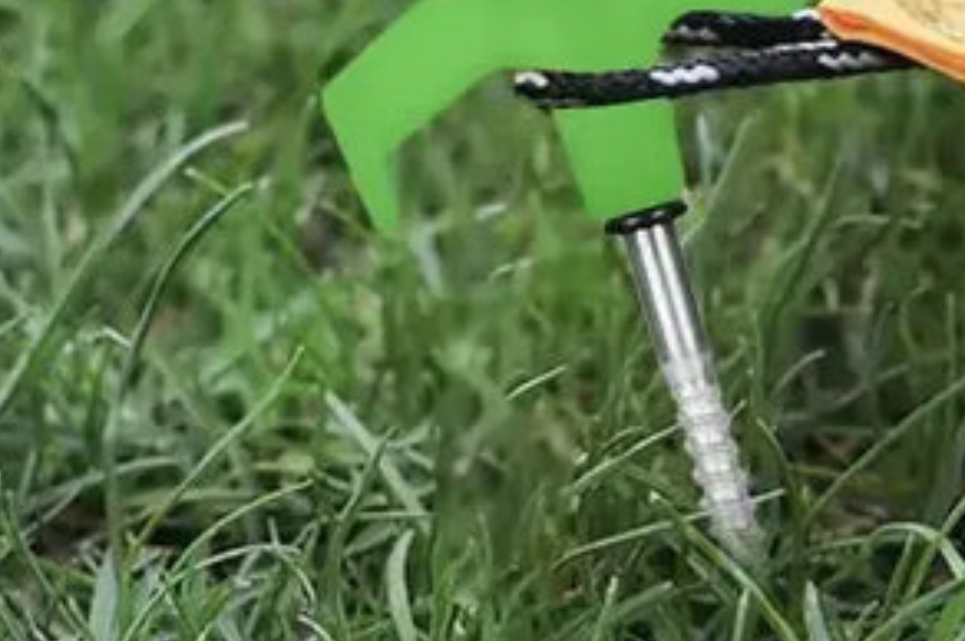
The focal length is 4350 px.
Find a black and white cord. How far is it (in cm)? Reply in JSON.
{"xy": [718, 61], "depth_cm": 64.4}
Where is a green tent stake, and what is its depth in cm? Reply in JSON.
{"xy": [583, 24], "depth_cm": 64.8}
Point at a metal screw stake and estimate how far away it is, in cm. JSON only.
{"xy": [652, 236], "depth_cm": 66.4}
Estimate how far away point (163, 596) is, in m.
0.678
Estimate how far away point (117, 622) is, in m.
0.679
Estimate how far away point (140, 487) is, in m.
0.730
